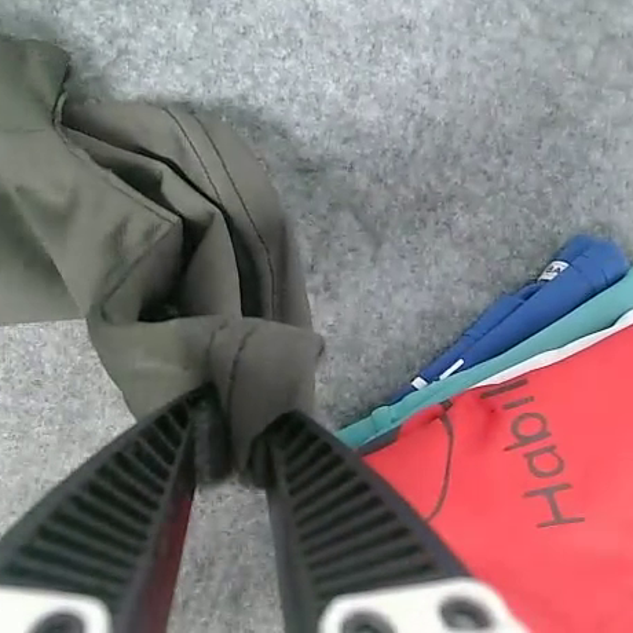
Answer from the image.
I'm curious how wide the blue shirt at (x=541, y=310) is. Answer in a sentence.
The span of the blue shirt at (x=541, y=310) from edge to edge is 0.8 in.

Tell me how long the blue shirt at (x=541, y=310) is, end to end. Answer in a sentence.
The maximum extent of the blue shirt at (x=541, y=310) is roughly 4.0 in.

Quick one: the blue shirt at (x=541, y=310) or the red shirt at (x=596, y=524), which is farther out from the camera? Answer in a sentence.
As for the red shirt at (x=596, y=524) and the blue shirt at (x=541, y=310), the farther away is the blue shirt.

